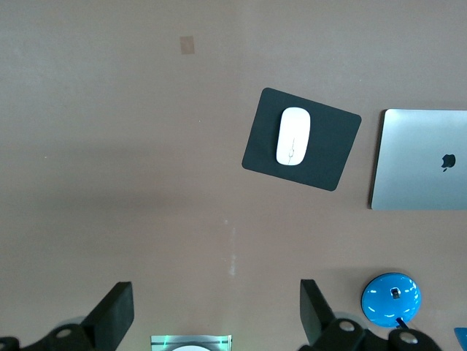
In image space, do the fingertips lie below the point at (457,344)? No.
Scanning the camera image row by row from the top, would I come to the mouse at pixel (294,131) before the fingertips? Yes.
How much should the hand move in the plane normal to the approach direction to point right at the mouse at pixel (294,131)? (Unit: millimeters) Move the gripper 121 millimeters right and 119 millimeters up.
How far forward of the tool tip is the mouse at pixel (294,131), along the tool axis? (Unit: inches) About 15.2 inches, forward only.
